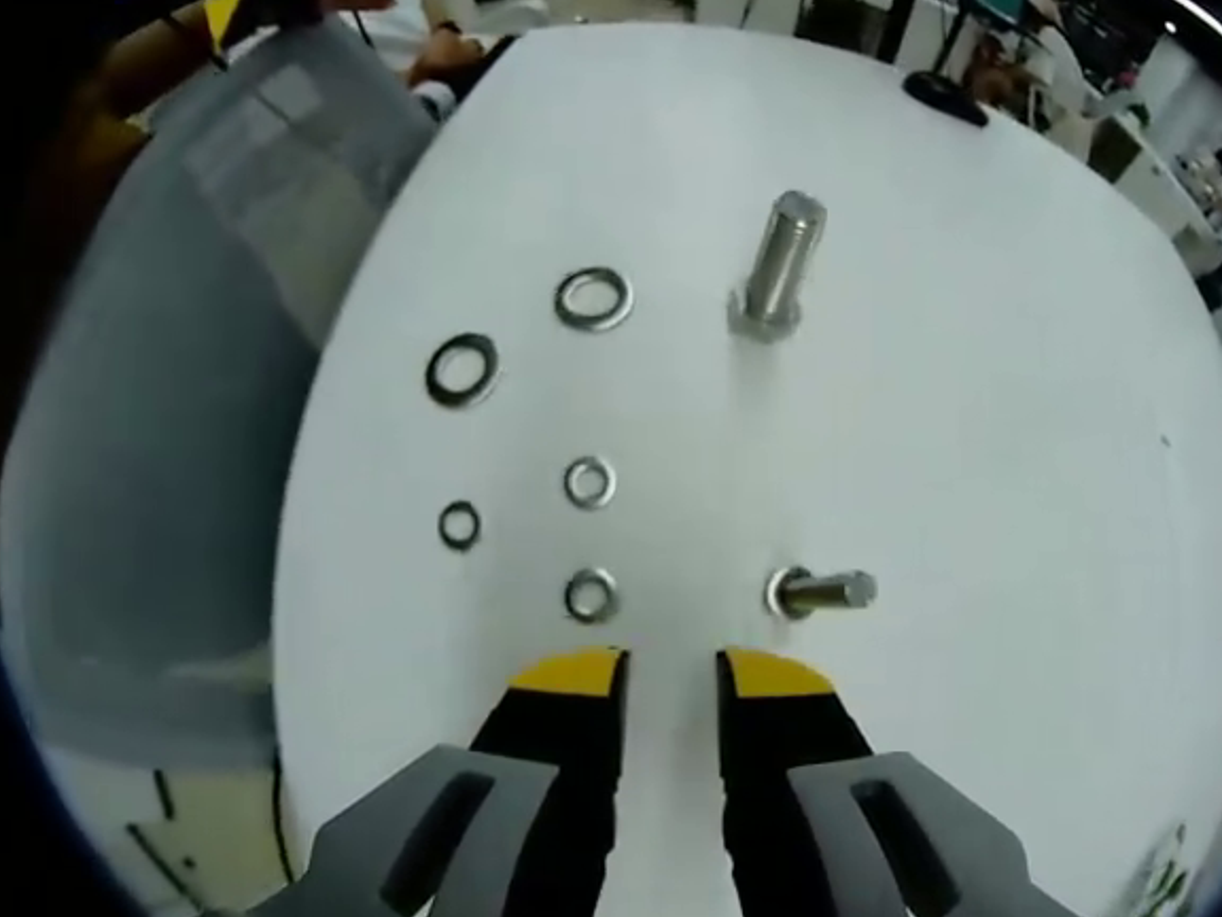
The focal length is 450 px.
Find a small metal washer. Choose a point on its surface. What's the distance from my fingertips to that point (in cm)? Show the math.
Where the fingertips would meet: pixel (670, 658), depth ≈ 12.5 cm
Small metal washer: pixel (595, 323), depth ≈ 18.6 cm
Ahead = object depth − fingertip depth = 18.6 − 12.5 = 6.1 cm
Right of the fingertips ≈ -3.0 cm
Down from the fingertips ≈ -11.7 cm
Straight-line distance = √(ahead² + right² + down²) = √(6.1² + (-3.0)² + (-11.7)²) = 13.5 cm
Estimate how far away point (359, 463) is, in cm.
16.5
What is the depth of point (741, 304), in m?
0.191
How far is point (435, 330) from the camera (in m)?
0.186
